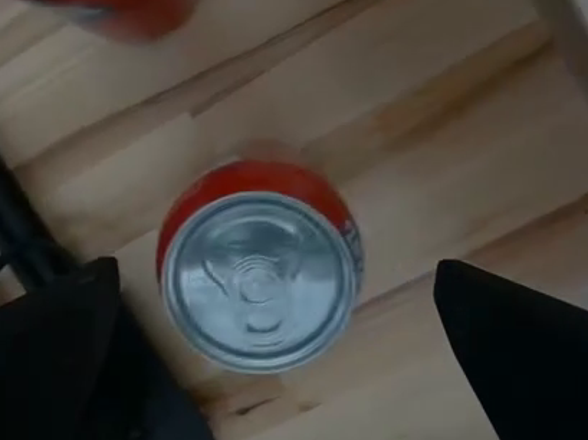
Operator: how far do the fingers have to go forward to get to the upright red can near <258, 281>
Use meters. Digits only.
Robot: 0.024
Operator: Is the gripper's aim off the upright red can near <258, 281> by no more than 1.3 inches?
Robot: Yes.
